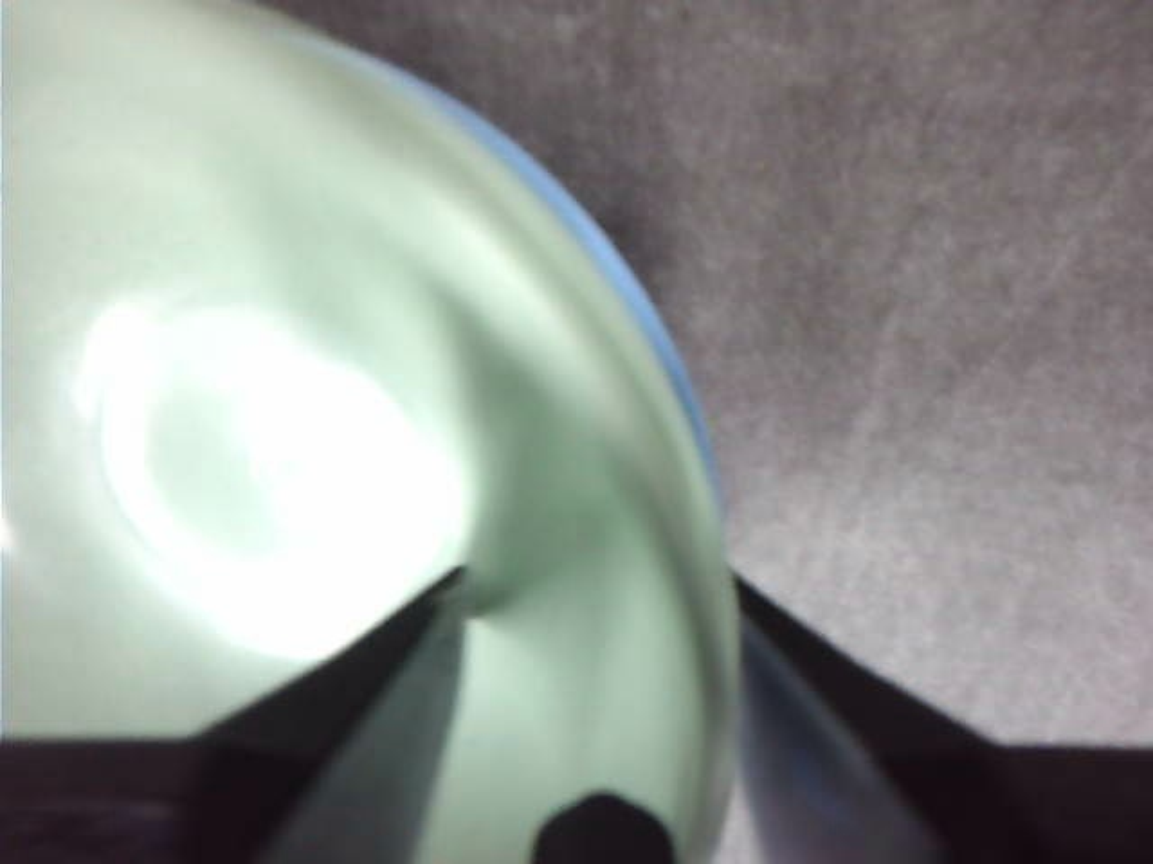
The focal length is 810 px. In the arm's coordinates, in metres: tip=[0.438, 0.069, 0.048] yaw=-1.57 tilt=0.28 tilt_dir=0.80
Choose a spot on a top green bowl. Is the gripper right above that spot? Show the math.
Top green bowl: at (272, 452)
Where the gripper would land: (590, 586)
Error right in the image ≈ -0.063 m
Error up in the image ≈ 0.017 m
Image right, in the arm's axes = (cos(yaw), sin(yaw)) = (cos(-1.57), sin(-1.57)) = (0.001, -1.000)
Image up, in the arm's axes = (-sin(yaw), cos(yaw)) = (1.000, 0.001)
Move = error right × image right + error up × image up = -0.063 × (0.001, -1.000) + 0.017 × (1.000, 0.001) = (0.017, 0.063) m
Goal = tip + move = (0.438, 0.069) + (0.017, 0.063) = (0.455, 0.132) m
Length of the move = √(0.017² + 0.063²) = 0.065 m
Lined up (within 0.02 m)? 0.065 ≥ 0.02, so no
